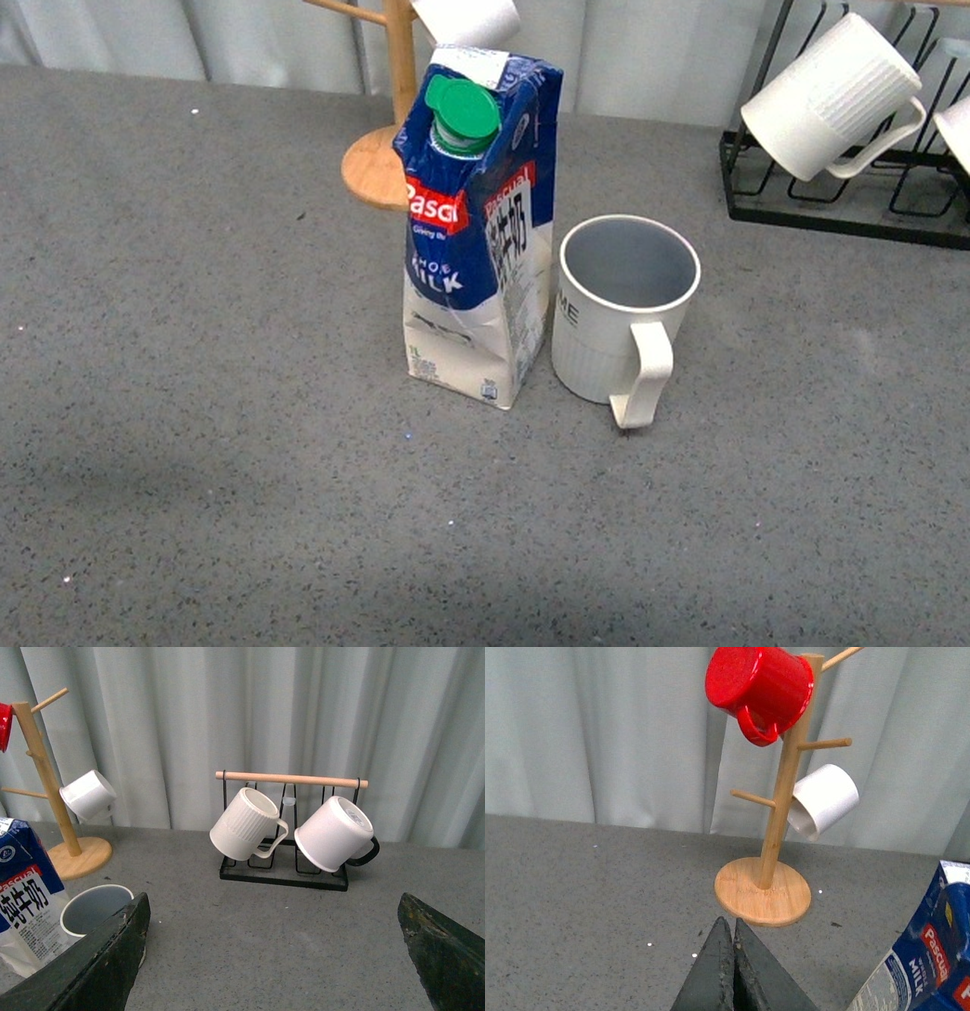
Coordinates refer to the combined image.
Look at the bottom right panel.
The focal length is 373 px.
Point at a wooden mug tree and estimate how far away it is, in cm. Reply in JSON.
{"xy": [774, 818], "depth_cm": 43.3}
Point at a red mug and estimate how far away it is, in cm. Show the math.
Position in the image: (756, 680)
Endpoints: (730, 715), (786, 651)
Size in pixels = √((786 − 730)² + (715 − 651)²) = 85 px
True size ≈ 6.9 cm
Distance from the camera = focal length × true size ÷ size in pixels = 373 × 6.9 ÷ 85 = 30.3 cm
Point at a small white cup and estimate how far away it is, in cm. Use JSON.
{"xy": [821, 801], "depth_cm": 41.5}
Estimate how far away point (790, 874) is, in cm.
52.9
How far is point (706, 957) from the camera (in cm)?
8.1
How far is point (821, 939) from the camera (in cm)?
44.8
